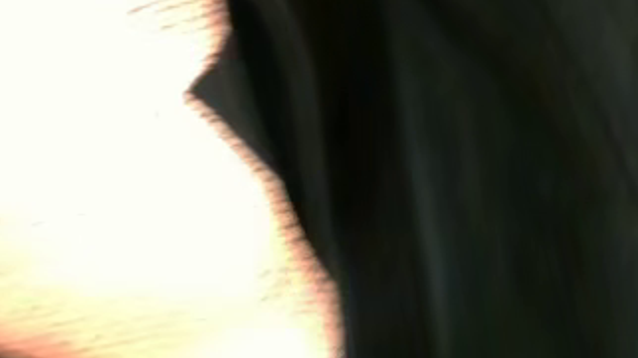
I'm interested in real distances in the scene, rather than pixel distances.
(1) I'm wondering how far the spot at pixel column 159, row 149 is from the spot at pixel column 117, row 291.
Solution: About 0.040m, straight-line.
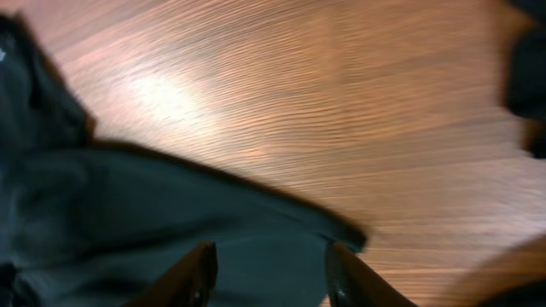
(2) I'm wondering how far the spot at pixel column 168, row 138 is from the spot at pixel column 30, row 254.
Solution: About 0.323m, straight-line.
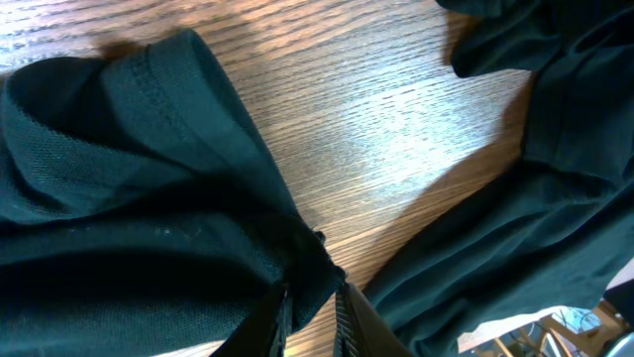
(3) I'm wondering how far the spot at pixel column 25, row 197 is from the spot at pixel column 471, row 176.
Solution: About 0.219m, straight-line.
